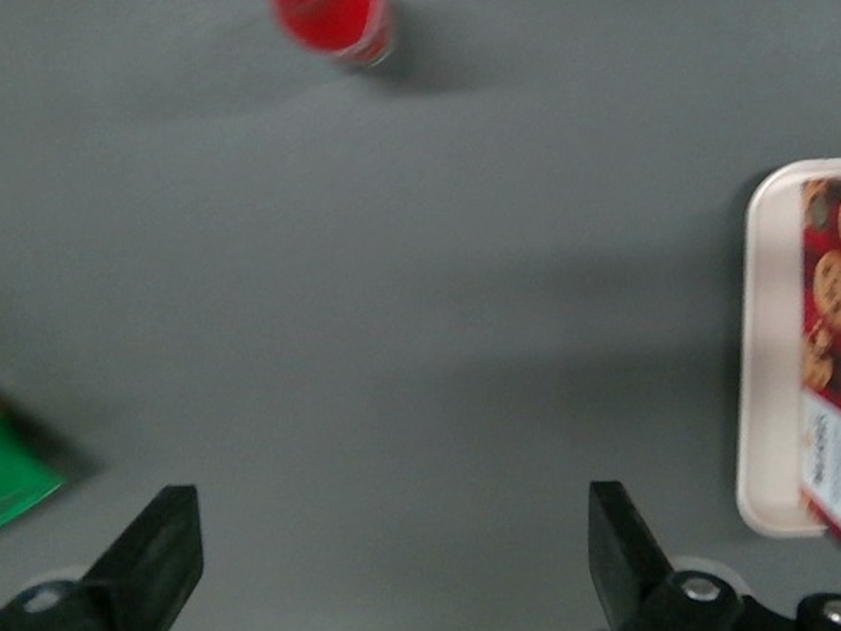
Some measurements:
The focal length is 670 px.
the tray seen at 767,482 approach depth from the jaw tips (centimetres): 28.1
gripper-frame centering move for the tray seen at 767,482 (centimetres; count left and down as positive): (-24.5, 14.4)
